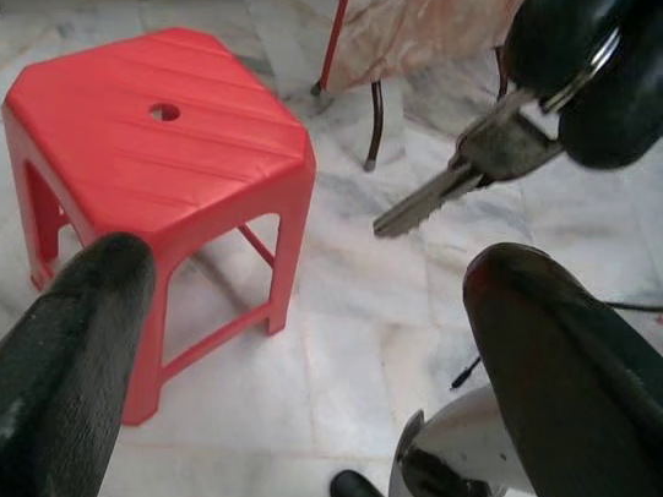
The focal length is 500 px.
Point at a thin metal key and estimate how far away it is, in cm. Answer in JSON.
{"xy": [504, 147], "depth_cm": 11.0}
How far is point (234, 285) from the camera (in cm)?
92.1
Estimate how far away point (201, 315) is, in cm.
87.3
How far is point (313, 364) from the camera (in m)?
0.871
